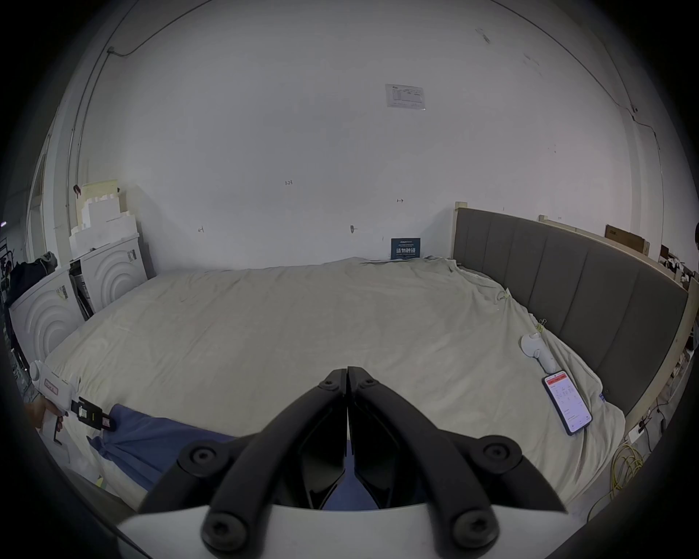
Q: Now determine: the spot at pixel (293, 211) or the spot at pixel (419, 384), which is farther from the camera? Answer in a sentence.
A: It's the spot at pixel (293, 211).
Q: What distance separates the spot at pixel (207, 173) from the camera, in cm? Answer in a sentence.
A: It's about 97.9 centimetres away.
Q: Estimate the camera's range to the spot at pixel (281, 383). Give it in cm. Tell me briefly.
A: Looks like 38.6 centimetres.
